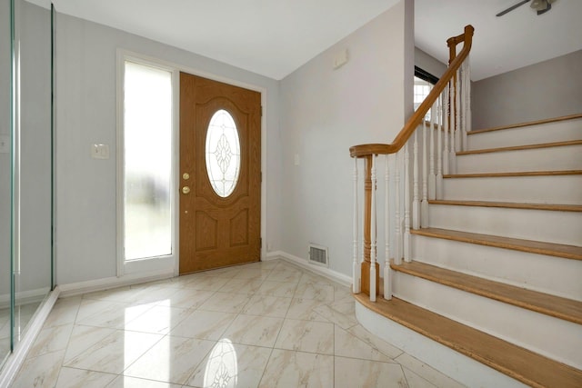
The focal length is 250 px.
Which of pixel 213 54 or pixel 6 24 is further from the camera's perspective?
pixel 213 54

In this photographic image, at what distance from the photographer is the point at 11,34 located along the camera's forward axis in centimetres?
137

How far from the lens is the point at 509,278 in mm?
1300

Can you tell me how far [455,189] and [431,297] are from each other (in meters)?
0.94

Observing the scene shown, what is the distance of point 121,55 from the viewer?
7.50ft

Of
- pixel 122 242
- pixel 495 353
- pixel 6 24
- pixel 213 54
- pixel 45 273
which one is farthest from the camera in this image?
pixel 213 54

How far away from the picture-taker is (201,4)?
2012 mm

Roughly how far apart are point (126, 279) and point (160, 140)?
135 cm

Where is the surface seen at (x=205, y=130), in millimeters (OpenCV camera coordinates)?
(-934, -692, 2746)

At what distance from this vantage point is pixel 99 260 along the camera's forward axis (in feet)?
7.22

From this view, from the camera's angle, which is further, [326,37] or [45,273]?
[326,37]

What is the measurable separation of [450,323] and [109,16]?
3.31m

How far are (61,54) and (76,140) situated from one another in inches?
27.4

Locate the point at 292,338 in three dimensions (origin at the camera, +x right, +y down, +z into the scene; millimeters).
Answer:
(8, 856, 1497)

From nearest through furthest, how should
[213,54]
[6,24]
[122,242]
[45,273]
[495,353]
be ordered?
1. [495,353]
2. [6,24]
3. [45,273]
4. [122,242]
5. [213,54]

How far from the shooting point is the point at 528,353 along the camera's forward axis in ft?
3.51

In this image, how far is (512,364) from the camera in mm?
1003

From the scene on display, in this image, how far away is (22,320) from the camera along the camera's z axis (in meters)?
1.43

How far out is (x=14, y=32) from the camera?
1.40 metres

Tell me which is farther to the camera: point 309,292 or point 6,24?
point 309,292

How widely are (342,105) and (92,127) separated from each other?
2.24 meters

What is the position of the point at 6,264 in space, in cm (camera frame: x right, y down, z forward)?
(-145, 36, 129)

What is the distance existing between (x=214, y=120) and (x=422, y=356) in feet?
8.92
